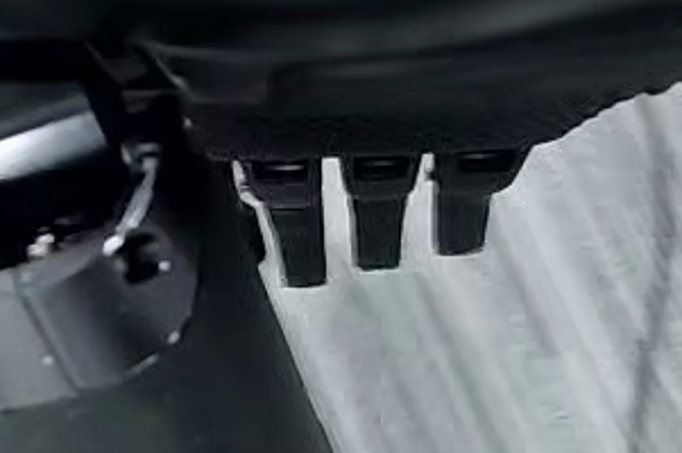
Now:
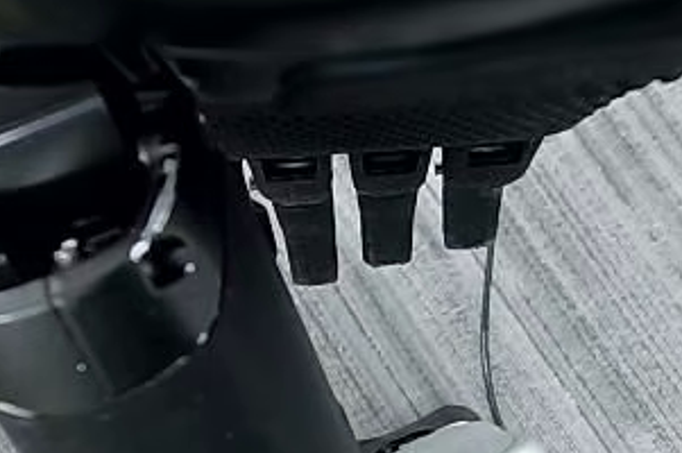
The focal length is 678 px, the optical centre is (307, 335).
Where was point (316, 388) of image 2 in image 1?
on the gripper
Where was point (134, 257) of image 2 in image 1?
moved
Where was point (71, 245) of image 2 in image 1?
on the gripper
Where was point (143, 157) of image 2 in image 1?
on the gripper
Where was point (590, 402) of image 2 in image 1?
out of view
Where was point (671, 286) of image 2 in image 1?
out of view
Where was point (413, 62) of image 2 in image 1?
on the gripper
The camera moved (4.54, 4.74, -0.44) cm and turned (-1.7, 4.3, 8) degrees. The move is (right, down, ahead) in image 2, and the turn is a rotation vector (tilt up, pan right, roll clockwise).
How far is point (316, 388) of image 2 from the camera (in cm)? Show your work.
In image 1: it moves with the camera, so can't triangulate
Depth by eye ~ 8.1 cm
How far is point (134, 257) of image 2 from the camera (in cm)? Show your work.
In image 1: it moved, so can't triangulate
Depth by eye ~ 6.2 cm
